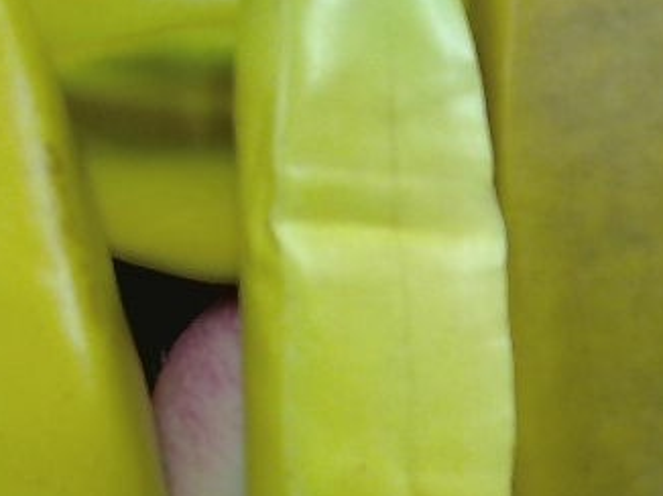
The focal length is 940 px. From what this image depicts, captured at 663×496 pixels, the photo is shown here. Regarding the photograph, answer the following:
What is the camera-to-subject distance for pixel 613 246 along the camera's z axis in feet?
0.408

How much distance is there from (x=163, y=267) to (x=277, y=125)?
57 millimetres

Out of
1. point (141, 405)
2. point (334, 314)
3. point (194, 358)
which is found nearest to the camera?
point (334, 314)

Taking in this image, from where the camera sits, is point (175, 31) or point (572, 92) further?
point (175, 31)

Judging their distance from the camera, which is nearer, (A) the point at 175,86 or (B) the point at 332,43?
(B) the point at 332,43

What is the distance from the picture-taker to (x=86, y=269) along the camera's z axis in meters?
0.129

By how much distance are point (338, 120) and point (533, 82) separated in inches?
1.10

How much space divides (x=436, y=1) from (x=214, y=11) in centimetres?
4.9

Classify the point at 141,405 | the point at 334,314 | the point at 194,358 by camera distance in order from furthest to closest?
1. the point at 194,358
2. the point at 141,405
3. the point at 334,314

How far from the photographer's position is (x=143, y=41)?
15.2cm

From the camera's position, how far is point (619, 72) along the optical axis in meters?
0.124

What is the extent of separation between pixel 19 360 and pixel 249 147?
41mm

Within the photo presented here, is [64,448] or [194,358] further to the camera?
[194,358]

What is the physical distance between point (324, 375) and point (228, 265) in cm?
5.2

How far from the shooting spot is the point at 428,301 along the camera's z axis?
11.8 centimetres

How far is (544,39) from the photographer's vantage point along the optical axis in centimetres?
12.5

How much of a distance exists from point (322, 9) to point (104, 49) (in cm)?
4.9

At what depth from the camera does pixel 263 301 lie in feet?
0.386

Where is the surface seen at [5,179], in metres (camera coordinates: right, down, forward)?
(-0.043, -0.009, 0.124)

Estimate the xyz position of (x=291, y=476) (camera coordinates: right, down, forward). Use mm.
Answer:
(-5, 29, 117)

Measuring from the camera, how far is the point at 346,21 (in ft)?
0.389

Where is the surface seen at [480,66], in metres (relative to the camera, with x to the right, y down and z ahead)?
(0.020, -0.025, 0.130)

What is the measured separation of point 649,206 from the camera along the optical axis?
12.4cm
